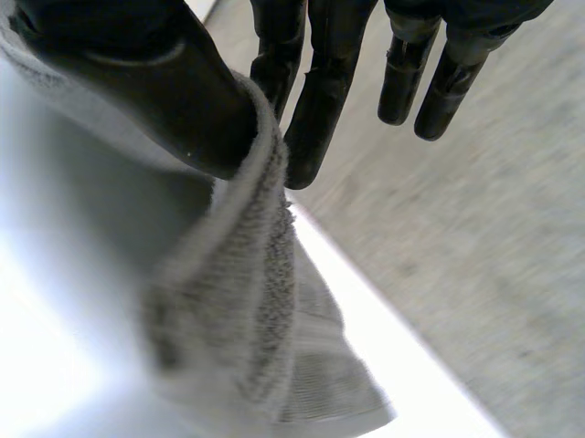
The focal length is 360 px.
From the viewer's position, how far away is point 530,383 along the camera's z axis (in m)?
0.515

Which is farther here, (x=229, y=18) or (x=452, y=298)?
(x=229, y=18)

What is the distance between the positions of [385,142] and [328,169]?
120 millimetres

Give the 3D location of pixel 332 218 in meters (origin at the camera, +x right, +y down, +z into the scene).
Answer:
(0.083, 0.005, 0.700)

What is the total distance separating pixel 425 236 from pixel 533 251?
0.504 ft

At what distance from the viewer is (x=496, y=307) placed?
0.543 m

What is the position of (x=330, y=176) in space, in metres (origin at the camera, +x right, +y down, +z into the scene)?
(0.080, -0.078, 0.709)

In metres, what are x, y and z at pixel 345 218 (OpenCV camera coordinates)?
(0.106, 0.005, 0.686)

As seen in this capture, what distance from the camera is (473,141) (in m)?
0.574

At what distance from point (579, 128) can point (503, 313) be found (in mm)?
286

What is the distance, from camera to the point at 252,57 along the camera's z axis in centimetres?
83.6

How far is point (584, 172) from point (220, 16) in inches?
32.96

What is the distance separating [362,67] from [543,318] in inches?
20.38

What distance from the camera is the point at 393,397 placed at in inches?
18.13

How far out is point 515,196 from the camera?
0.538m

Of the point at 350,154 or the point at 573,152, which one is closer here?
the point at 573,152

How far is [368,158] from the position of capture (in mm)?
668

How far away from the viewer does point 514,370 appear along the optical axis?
526 mm

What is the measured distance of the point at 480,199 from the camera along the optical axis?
564 mm

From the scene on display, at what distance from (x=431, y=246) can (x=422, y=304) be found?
98 millimetres
